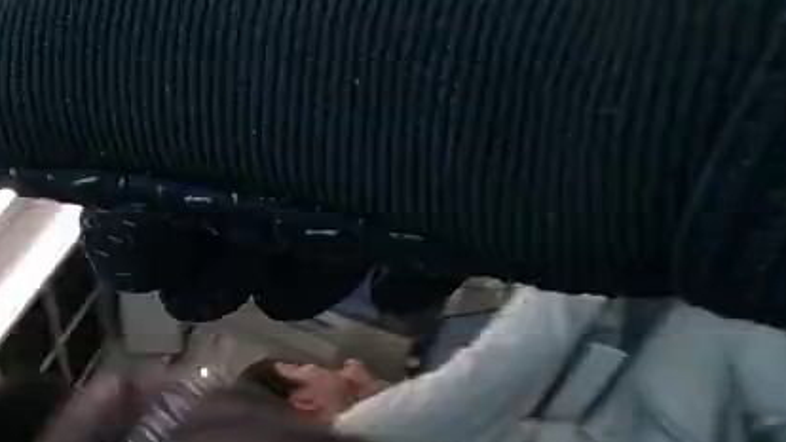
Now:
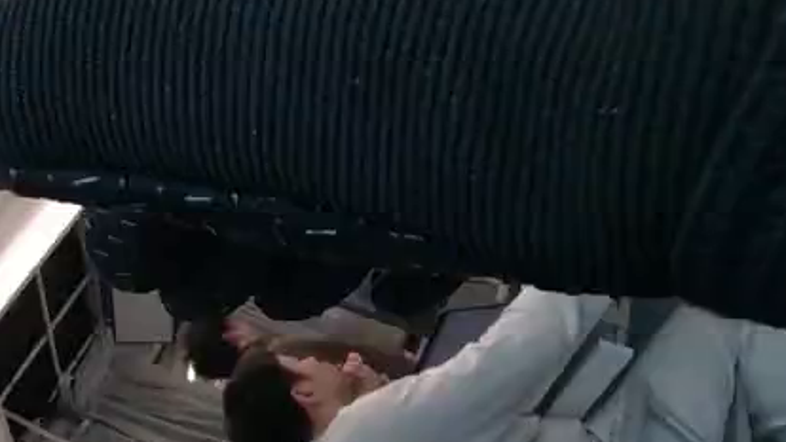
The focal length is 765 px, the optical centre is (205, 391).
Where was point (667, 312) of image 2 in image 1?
[661, 315]
